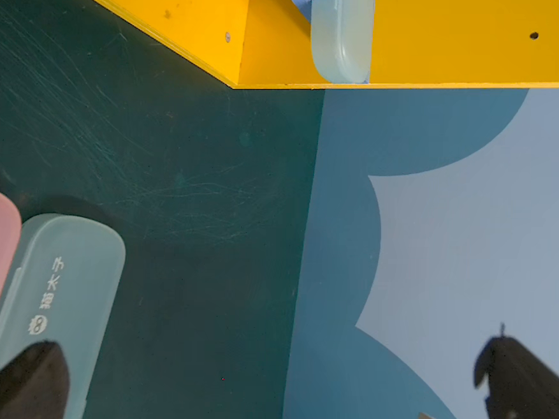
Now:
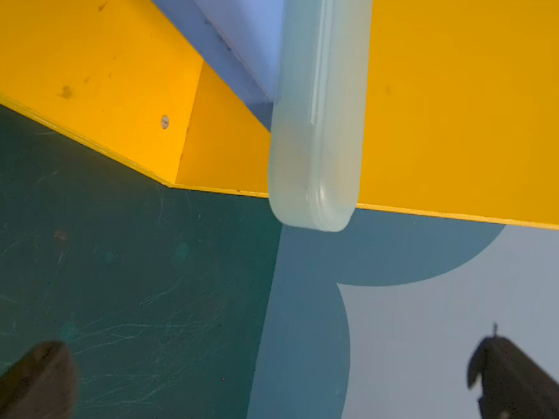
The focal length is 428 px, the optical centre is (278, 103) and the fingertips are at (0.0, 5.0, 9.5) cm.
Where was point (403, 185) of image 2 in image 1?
[406, 66]
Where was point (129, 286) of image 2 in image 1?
[213, 156]
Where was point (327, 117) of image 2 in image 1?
[345, 4]
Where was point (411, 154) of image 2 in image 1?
[412, 44]
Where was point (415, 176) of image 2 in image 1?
[414, 59]
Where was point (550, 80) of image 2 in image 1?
out of view
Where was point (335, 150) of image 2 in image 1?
[351, 26]
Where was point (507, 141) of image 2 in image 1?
[484, 27]
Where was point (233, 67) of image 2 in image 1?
out of view
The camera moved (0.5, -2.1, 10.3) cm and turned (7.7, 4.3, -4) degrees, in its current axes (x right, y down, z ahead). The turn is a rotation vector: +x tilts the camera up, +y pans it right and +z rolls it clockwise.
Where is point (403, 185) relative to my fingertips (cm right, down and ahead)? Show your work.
Match in image 1: (406, 66)
Lens distortion: small, but non-square pixels can throw off triangulation
Depth ~ 27.1 cm
Right of the camera ~ 8.0 cm
Down from the camera ~ 4.8 cm
Offset = (right, down, depth) - fingertips = (8.0, 4.8, 27.1) - (0.0, 5.0, 9.5) = (8.0, -0.2, 17.6) cm
Would the fingertips close on that exact spot? no
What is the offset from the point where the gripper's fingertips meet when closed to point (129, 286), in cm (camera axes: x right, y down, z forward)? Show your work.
Match in image 1: (213, 156)
Lens distortion: small, but non-square pixels can throw off triangulation
Depth ~ 29.9 cm
Right of the camera ~ -10.3 cm
Down from the camera ~ 11.8 cm
Offset = (right, down, depth) - fingertips = (-10.3, 11.8, 29.9) - (0.0, 5.0, 9.5) = (-10.3, 6.8, 20.4) cm
Would the fingertips close on that exact spot? no
